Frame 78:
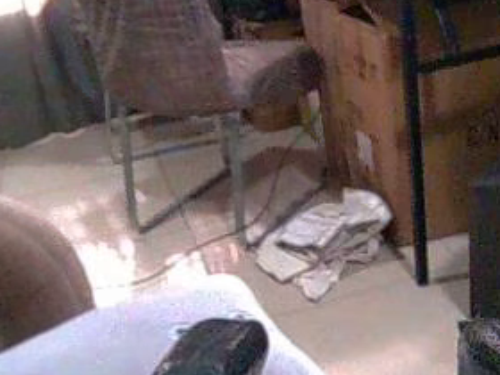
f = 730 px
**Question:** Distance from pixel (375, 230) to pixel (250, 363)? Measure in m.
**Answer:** Approx. 1.517 meters.

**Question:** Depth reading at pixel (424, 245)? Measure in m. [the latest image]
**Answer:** Approx. 1.441 meters.

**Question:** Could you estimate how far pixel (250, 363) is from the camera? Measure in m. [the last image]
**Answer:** Approx. 0.084 meters.

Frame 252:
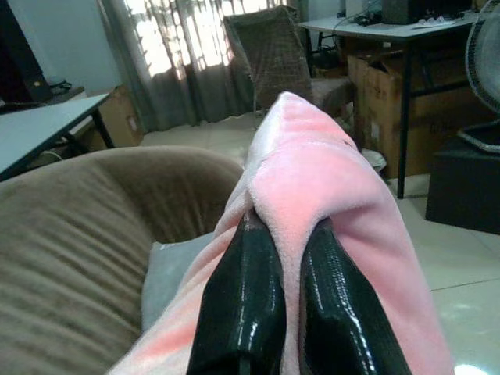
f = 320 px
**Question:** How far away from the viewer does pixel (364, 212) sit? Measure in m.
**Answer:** Approx. 0.106 meters.

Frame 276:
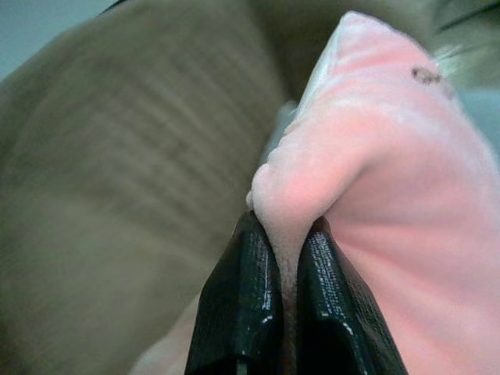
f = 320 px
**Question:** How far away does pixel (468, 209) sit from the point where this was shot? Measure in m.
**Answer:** Approx. 0.117 meters.

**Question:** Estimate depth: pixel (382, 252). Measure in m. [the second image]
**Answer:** Approx. 0.110 meters.

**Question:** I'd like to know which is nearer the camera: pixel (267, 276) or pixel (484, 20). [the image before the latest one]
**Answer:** Pixel (267, 276).

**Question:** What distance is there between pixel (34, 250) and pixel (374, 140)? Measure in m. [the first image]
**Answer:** Approx. 0.978 meters.

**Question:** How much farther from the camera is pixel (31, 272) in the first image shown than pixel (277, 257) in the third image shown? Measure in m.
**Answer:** 0.708 meters.

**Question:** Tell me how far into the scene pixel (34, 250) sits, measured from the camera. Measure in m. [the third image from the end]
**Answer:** Approx. 0.799 meters.

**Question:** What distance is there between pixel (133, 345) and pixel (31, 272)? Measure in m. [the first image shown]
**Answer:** Approx. 0.260 meters.

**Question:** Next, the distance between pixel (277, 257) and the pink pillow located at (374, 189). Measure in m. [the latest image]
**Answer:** Approx. 0.047 meters.

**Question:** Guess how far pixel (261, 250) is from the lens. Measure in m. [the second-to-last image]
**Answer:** Approx. 0.068 meters.

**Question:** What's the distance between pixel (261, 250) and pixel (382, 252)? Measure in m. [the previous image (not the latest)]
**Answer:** Approx. 0.061 meters.

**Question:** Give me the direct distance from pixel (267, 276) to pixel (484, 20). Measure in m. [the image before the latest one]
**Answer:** Approx. 1.239 meters.

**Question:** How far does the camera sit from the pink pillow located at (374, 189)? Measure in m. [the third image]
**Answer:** Approx. 0.102 meters.

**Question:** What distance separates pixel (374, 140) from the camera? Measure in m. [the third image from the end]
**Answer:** Approx. 1.620 meters.

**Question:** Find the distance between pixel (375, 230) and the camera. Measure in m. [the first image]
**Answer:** Approx. 1.574 meters.

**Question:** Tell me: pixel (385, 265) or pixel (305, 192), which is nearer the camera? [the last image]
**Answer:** Pixel (305, 192).

